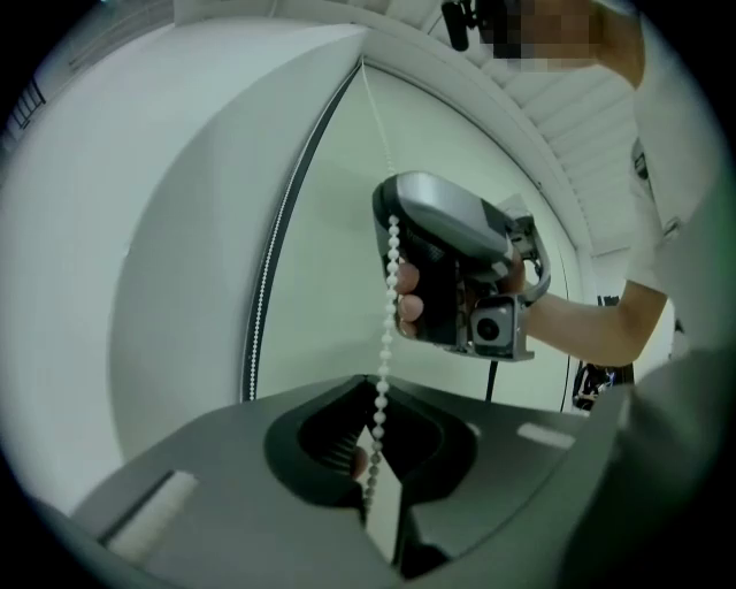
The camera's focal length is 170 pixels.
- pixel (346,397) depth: 8.3 centimetres
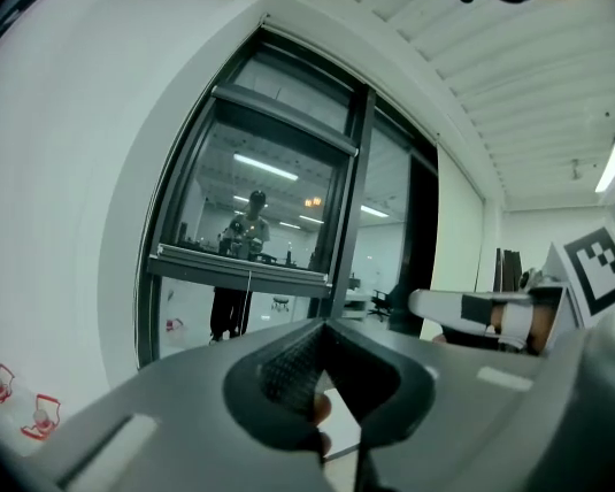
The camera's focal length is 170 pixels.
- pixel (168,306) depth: 63.6 centimetres
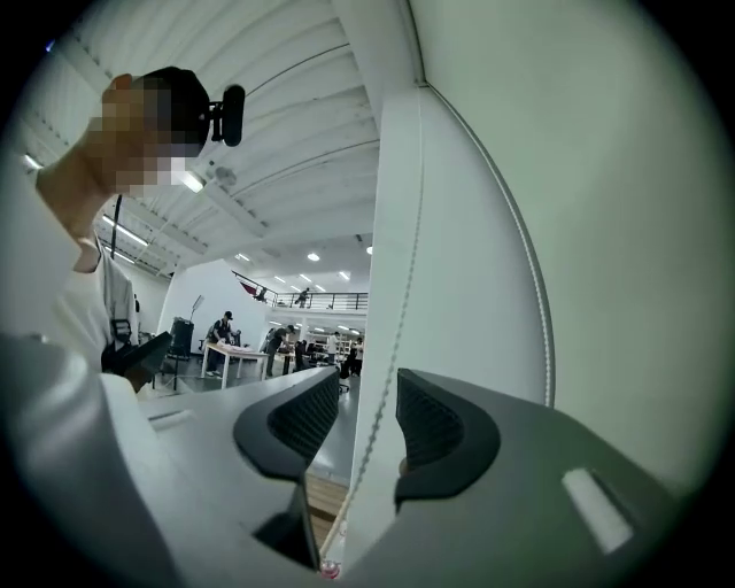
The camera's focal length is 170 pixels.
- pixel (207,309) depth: 331.7 centimetres
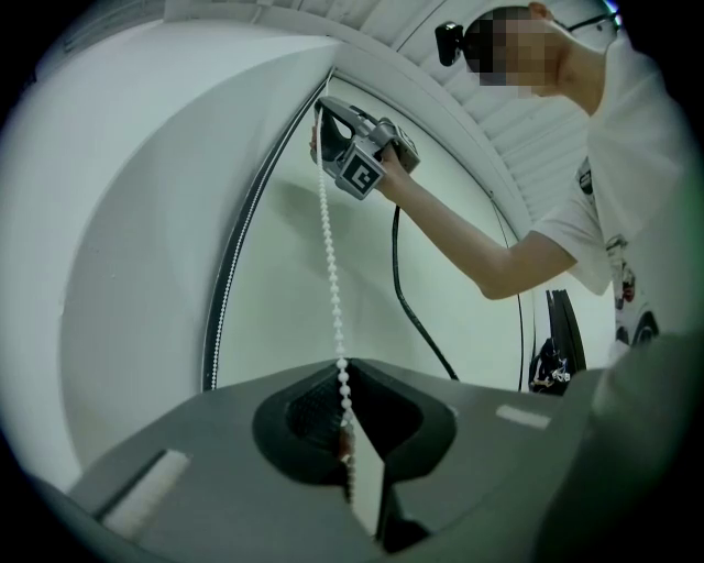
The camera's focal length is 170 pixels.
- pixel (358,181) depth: 21.4 centimetres
